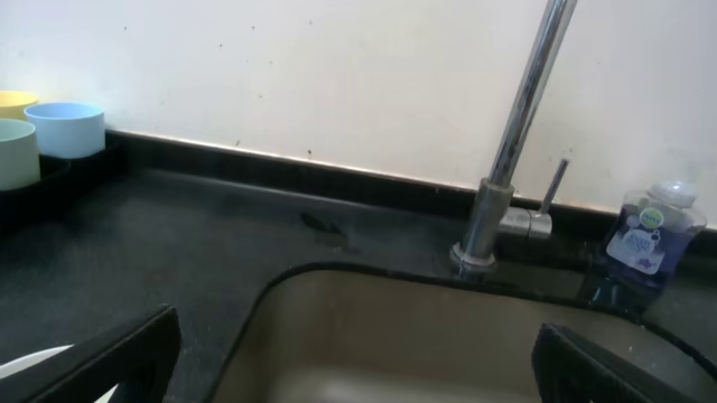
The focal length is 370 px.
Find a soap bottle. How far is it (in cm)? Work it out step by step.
Location: (658, 224)
Endpoints: (632, 285), (678, 180)
Size in pixels = √((678 − 632)² + (285 − 180)²) = 115 px
Real size ≈ 12.9 cm
Depth = focal length × real size / size in pixels = 370 × 12.9 / 115 = 41.5 cm
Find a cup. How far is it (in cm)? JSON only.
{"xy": [68, 122], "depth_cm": 41.5}
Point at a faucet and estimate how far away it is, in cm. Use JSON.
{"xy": [496, 217], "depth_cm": 39.6}
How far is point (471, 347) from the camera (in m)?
0.359
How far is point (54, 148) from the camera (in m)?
0.420
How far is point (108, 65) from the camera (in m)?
0.467
